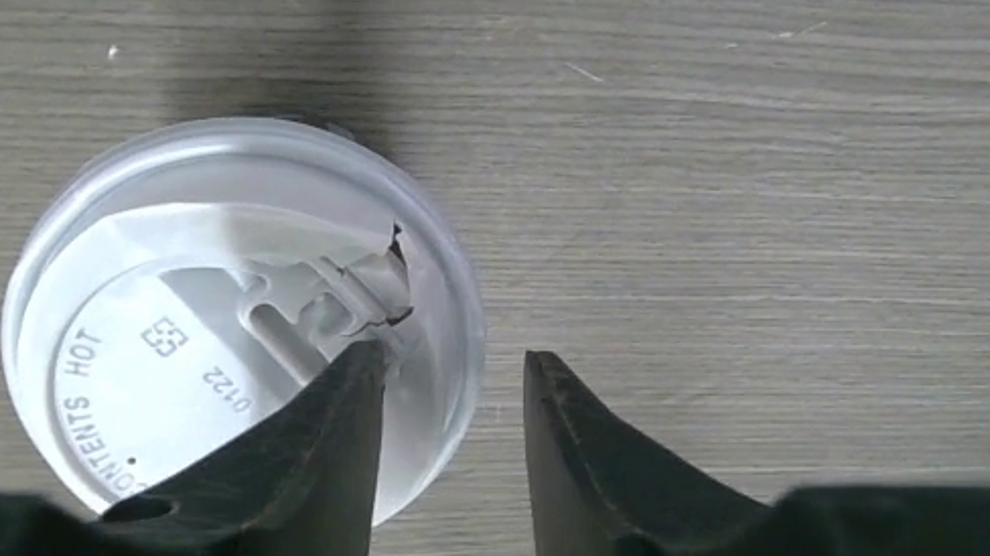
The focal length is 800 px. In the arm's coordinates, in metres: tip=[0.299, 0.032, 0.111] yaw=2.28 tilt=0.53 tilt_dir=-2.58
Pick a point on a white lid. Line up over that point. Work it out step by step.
White lid: pixel (220, 254)
Spot straight below the gripper: (447, 362)
Offset right in the image ~ -0.039 m
Offset up in the image ~ 0.023 m
Image right, in the arm's axes = (cos(yaw), sin(yaw)) = (cos(2.28), sin(2.28)) = (-0.651, 0.759)
Image up, in the arm's axes = (-sin(yaw), cos(yaw)) = (-0.759, -0.651)
Move = offset right * image right + offset up * image up = -0.039 * (-0.651, 0.759) + 0.023 * (-0.759, -0.651) = (0.008, -0.045) m
Target = tip + move = (0.299, 0.032) + (0.008, -0.045) = (0.307, -0.013) m
Length of the move = sqrt(0.008**2 + (-0.045)**2) = 0.046 m
Lined up to begin with (within 0.02 m)? 0.046 >= 0.02, so no
